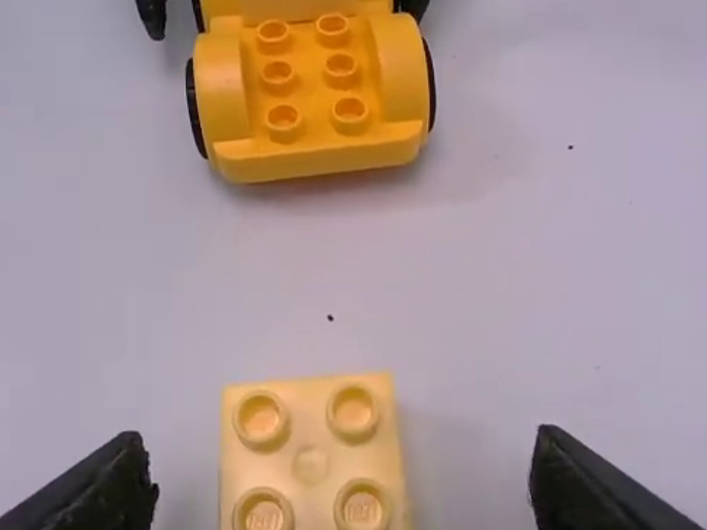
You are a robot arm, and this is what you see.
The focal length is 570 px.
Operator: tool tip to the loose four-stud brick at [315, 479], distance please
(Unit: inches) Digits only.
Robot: 0.2
